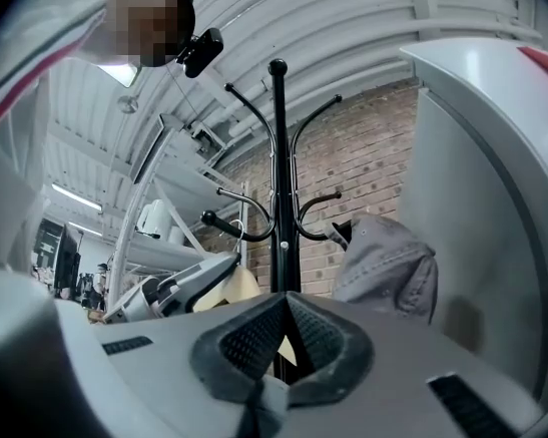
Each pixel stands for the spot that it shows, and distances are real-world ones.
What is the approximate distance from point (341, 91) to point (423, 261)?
4.765 feet

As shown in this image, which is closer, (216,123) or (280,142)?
(280,142)

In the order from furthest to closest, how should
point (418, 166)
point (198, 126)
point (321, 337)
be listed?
point (198, 126), point (418, 166), point (321, 337)

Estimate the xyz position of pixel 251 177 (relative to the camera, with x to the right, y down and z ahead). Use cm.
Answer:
(-19.3, -35.6, 129.2)

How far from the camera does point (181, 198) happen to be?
1.065 metres

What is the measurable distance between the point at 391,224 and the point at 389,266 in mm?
58

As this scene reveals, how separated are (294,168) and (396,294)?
0.918 ft

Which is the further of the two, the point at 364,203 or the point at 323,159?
the point at 323,159

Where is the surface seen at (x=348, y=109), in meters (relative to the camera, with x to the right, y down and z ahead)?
(0.553, -0.840, 0.939)

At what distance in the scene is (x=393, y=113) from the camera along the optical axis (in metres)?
0.710

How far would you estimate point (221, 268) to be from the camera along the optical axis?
0.175 meters

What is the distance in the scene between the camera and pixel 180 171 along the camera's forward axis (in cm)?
80.2

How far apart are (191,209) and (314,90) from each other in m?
1.364

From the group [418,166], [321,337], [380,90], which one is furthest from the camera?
[380,90]

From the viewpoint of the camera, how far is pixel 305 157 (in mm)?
1010

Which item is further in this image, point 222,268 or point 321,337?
point 222,268

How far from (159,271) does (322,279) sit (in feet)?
5.325

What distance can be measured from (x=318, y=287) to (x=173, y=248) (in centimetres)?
69.2

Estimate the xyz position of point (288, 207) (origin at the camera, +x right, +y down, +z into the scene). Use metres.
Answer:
(0.024, -0.019, 0.260)

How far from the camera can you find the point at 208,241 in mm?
1346

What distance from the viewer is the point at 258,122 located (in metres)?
1.178

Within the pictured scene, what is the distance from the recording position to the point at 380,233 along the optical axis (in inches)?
5.45

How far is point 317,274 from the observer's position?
2.301 ft
